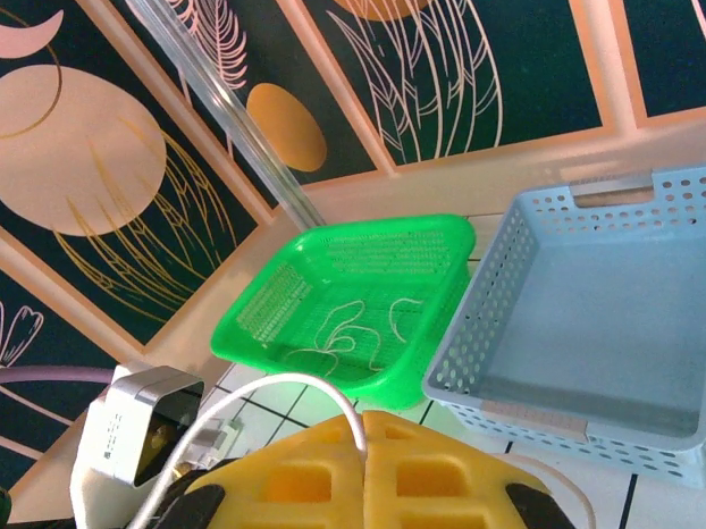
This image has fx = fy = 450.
The spot at pixel column 412, row 90 and the spot at pixel column 168, row 59: how much farther off is the second one? Use cm. -> I'd say 16 cm.
Distance of the spot at pixel column 375, row 85 from the lens? Use cm. -> Looks like 63 cm.
How far does the spot at pixel column 375, row 85 sit from the spot at pixel column 49, row 435? Use cm. -> I get 70 cm.
camera to the spot at pixel column 68, row 200 longer than camera to the spot at pixel column 663, row 513? Answer yes or no. -> yes
